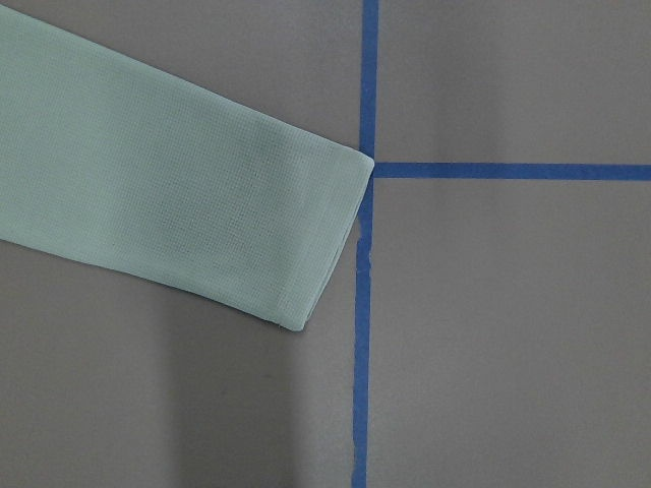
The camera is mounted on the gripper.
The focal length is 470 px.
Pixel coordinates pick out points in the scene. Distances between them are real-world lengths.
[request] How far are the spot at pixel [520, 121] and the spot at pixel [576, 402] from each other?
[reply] about 18.9 cm
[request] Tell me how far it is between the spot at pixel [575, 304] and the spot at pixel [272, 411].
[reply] about 21.4 cm
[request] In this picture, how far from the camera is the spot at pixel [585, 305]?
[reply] about 30.8 cm
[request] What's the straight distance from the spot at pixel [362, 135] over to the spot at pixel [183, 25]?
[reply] about 13.5 cm
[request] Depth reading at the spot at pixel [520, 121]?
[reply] about 29.8 cm
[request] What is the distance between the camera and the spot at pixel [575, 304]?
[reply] about 30.8 cm
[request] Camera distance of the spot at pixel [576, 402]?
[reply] about 31.4 cm
